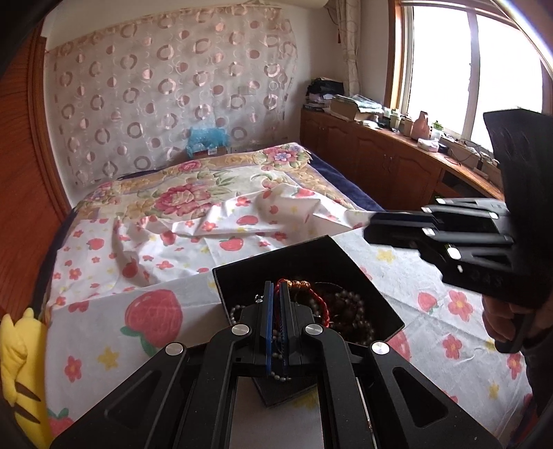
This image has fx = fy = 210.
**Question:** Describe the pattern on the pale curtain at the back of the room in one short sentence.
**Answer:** It has rows of ring shapes all over it.

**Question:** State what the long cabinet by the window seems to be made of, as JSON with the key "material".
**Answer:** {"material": "wood"}

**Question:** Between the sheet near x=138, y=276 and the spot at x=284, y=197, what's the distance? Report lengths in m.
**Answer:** 0.57

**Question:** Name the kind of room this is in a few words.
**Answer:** A bedroom

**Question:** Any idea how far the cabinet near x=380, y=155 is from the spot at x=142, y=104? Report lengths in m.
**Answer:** 1.91

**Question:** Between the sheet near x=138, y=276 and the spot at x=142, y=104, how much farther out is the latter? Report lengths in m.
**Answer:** 0.73

